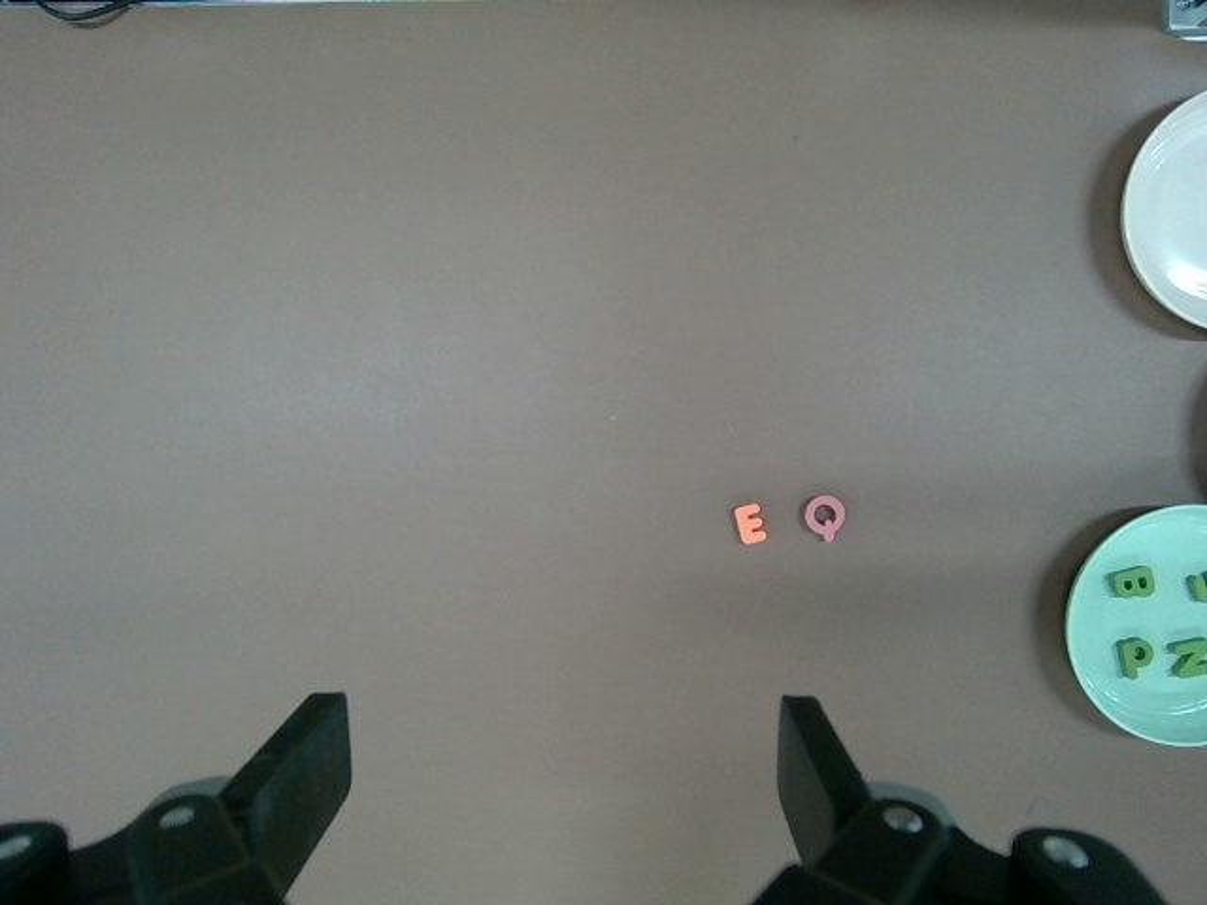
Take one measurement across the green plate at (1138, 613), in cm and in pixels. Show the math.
Real size: about 18.0 cm
Opposite edges: (1136, 519), (1136, 734)
Size in pixels = 734 - 519 = 215 px
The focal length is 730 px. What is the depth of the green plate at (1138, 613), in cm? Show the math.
Depth = focal length * real size / size in pixels = 730 * 18.0 / 215 = 61.1 cm
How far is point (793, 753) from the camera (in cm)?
13.8
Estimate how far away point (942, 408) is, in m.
0.61
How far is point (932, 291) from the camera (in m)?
0.61
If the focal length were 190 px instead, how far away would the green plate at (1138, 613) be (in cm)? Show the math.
Depth = focal length * real size / size in pixels = 190 * 18.0 / 215 = 15.9 cm
